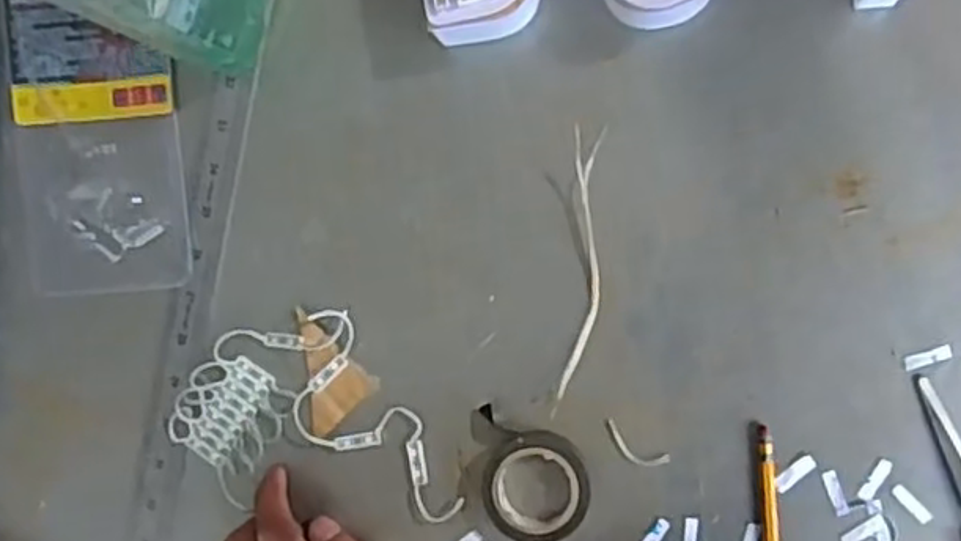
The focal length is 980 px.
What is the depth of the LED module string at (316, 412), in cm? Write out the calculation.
Opposite edges: (168, 423), (424, 423)
Physical size ≈ 14.8 cm
Size in pixels = 424 − 168 = 256 px
Distance from the camera = focal length × physical size / size in pixels = 980 × 14.8 / 256 = 56.7 cm
